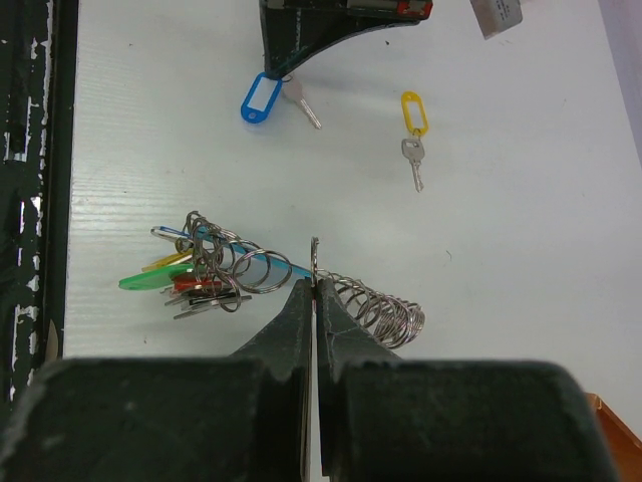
### The surface at (592, 240) is how far from the camera, in centimetres? Leave out the unit.
46.8

### what is distance of the surface at (28, 111) to the camera
(Unit: centimetres) Leave out the unit.
24.2

### Using depth, how far is the surface at (29, 185) from the surface at (614, 109), in centimetres? Leave out the unit.
69.8

### How far from the camera would you say the surface at (29, 185) is, in centimetres? Leave out the unit.
23.4

### From where the camera sits, does the surface at (614, 109) lie nearer than the surface at (438, 283)?
Nope

### Estimate the distance from the camera to the surface at (119, 268). (Unit: centimetres) Leave out the unit.
24.7

